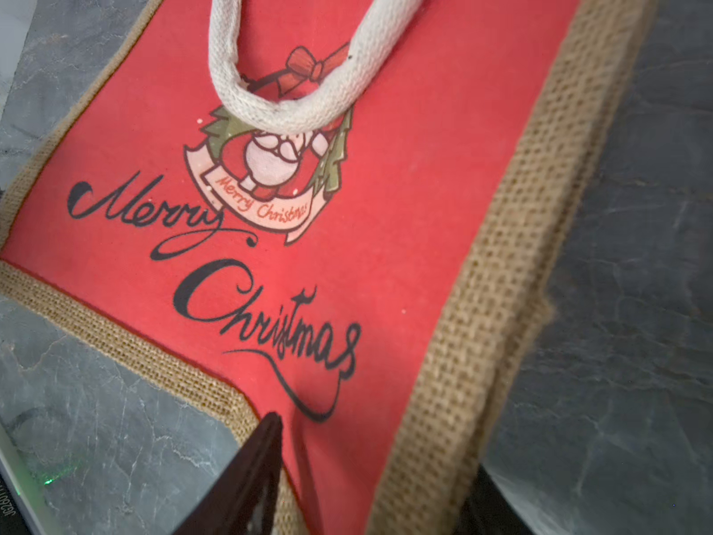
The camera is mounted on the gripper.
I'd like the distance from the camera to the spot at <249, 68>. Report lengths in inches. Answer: 5.7 in from the camera.
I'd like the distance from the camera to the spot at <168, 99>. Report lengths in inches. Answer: 6.3 in from the camera.
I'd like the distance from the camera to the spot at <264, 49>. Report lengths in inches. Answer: 5.6 in from the camera.
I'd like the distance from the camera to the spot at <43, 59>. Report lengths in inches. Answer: 11.7 in from the camera.
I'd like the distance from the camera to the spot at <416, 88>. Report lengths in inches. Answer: 3.8 in from the camera.
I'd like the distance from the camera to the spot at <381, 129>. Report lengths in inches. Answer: 4.0 in from the camera.
